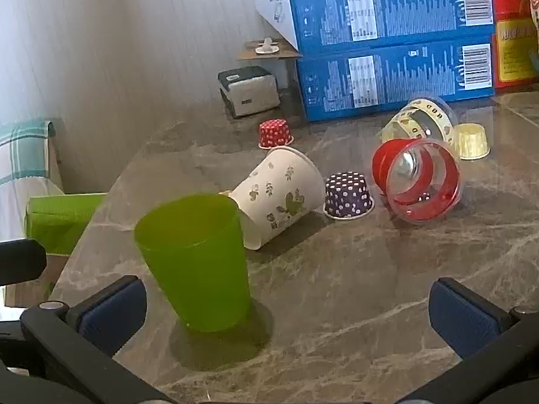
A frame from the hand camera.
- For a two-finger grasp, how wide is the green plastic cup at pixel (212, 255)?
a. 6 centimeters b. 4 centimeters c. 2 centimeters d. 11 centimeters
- a. 6 centimeters
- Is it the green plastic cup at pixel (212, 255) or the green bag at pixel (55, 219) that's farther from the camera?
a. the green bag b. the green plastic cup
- a. the green bag
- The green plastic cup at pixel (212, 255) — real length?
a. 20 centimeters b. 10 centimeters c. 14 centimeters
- b. 10 centimeters
